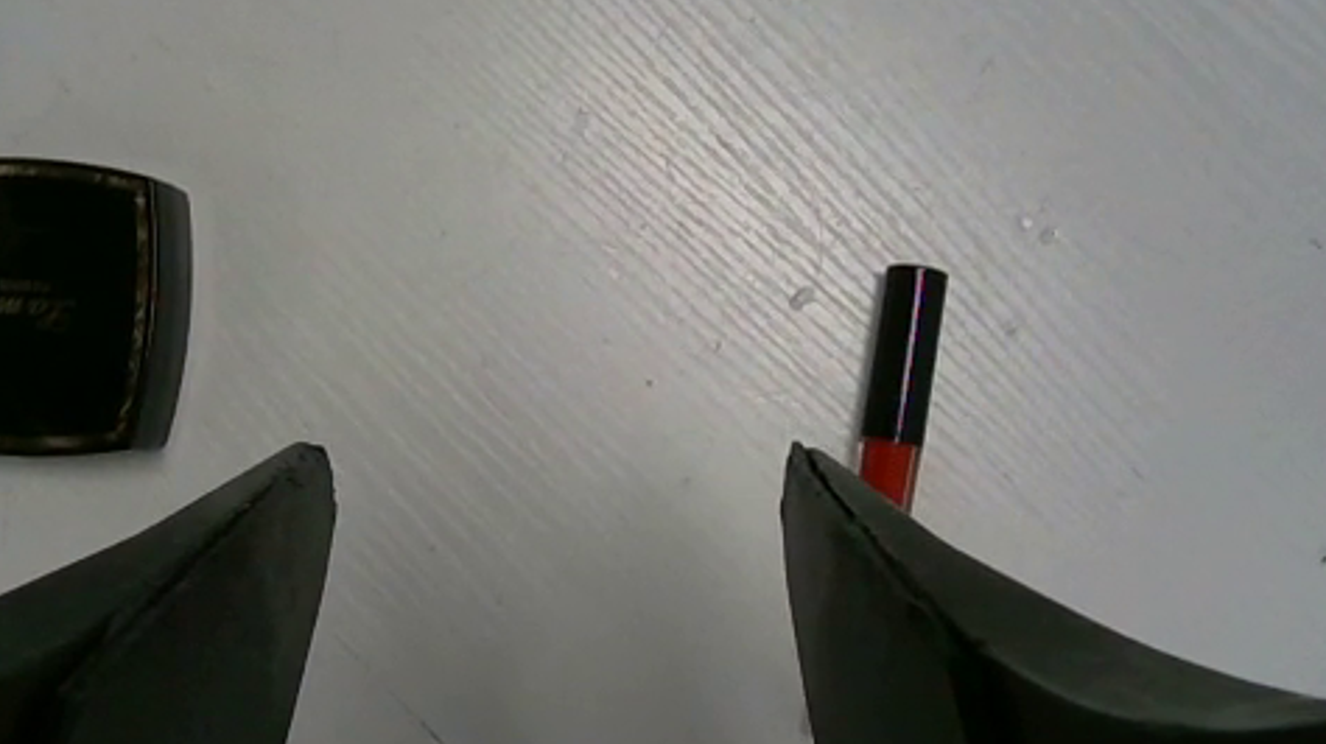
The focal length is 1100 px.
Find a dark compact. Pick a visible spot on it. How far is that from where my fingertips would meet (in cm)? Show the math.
Where the fingertips would meet: at (555, 474), depth ≈ 14.9 cm
Dark compact: at (32, 286), depth ≈ 24.1 cm
Forward = object depth − fingertip depth = 24.1 − 14.9 = 9.2 cm
Right of the fingertips ≈ -12.0 cm
Down from the fingertips ≈ -3.1 cm
Straight-line distance = √(forward² + right² + down²) = √(9.2² + (-12.0)² + (-3.1)²) = 15.4 cm
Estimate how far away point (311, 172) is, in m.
0.258
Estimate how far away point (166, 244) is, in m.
0.247
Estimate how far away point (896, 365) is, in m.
0.234
